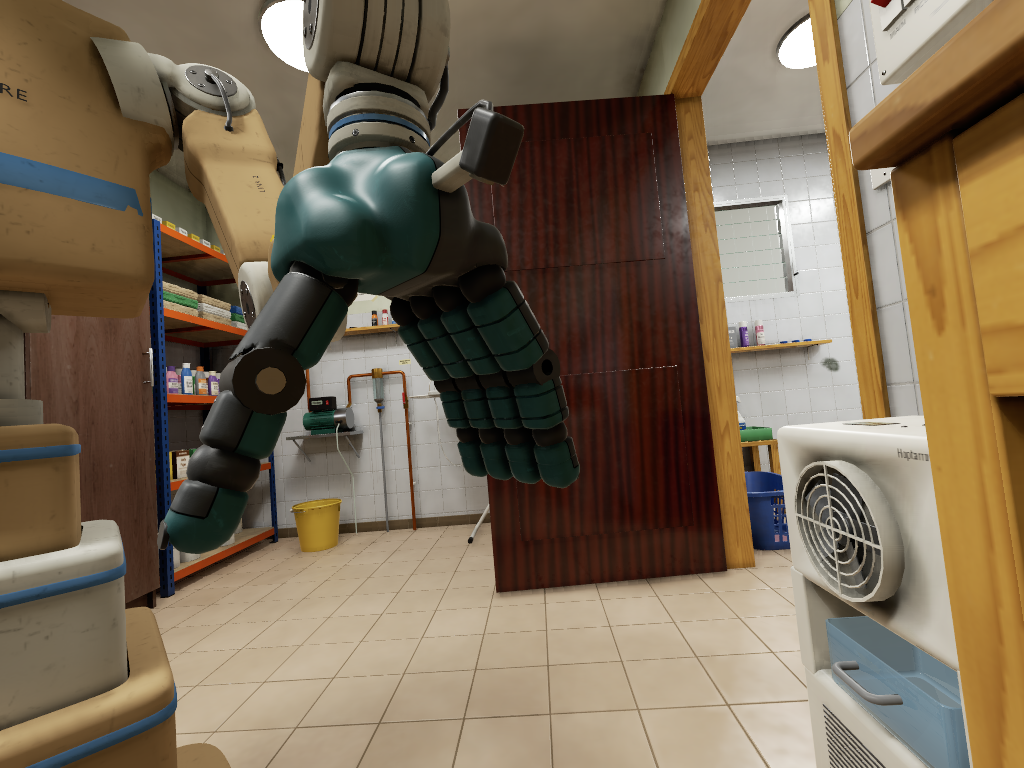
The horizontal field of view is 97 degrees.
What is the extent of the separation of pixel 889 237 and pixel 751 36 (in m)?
1.932

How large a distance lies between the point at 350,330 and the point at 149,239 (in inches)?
100.52

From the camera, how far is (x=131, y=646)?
0.554m

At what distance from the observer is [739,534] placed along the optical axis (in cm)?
187.7

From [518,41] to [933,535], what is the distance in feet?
7.878

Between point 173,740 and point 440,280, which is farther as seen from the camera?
point 173,740

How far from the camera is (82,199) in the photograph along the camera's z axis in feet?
1.628

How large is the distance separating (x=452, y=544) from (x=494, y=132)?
2619mm

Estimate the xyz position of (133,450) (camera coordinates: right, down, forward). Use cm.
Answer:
(-160.6, 28.2, 193.3)

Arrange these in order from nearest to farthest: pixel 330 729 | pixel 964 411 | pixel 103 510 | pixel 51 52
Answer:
pixel 964 411, pixel 51 52, pixel 330 729, pixel 103 510

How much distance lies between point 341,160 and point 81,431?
7.049 feet

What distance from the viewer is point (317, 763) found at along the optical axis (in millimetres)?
982

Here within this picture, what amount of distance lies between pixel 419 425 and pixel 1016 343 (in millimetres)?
3026

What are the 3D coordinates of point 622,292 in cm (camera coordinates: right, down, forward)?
(46.0, -38.0, 189.5)

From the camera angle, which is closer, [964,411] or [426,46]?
[964,411]

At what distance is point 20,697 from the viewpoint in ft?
1.376

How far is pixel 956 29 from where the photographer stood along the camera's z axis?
66.7 centimetres

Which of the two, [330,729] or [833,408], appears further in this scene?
[833,408]

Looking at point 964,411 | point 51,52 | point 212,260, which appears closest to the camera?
point 964,411

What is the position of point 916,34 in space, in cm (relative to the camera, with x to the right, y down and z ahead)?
(62.5, -54.0, 70.4)

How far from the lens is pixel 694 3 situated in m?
1.665

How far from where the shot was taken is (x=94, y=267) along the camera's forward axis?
49.3 cm

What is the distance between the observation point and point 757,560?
1.939 m
